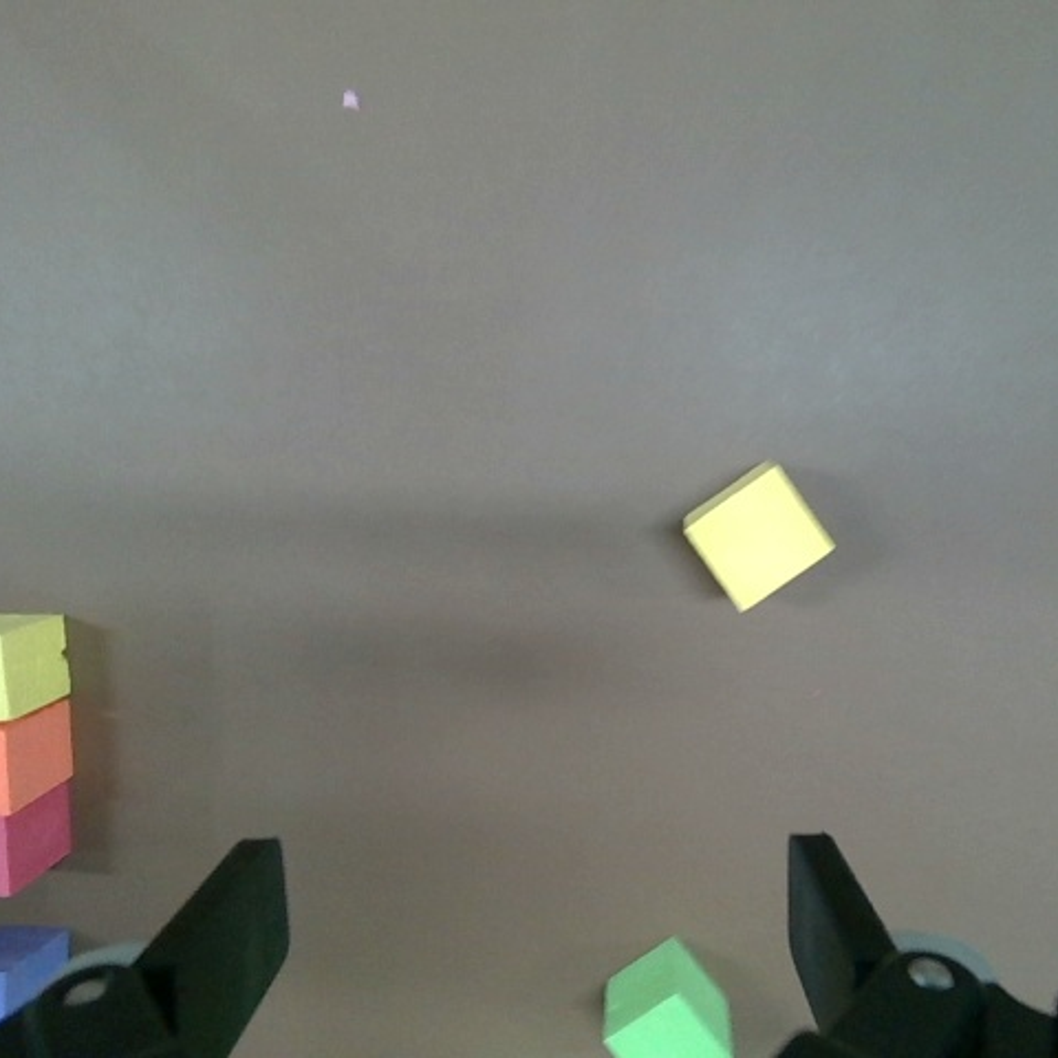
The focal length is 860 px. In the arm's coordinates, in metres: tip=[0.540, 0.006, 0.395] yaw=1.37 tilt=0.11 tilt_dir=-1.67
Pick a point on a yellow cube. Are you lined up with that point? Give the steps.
Yellow cube: pixel (754, 534)
Where the gripper would land: (643, 545)
Offset right in the image ≈ 0.067 m
Offset up in the image ≈ 0.015 m
Image right, in the arm's axes = (cos(yaw), sin(yaw)) = (cos(1.37), sin(1.37)) = (0.199, 0.980)
Image up, in the arm's axes = (-sin(yaw), cos(yaw)) = (-0.980, 0.199)
Move = offset right · image right + offset up · image up = 0.067 · (0.199, 0.980) + 0.015 · (-0.980, 0.199) = (-0.001, 0.069) m
Target = tip + move = (0.540, 0.006) + (-0.001, 0.069) = (0.539, 0.075) m
Distance to move = √((-0.001)² + 0.069²) = 0.069 m
Lined up (within 0.02 m)? 0.069 ≥ 0.02, so no
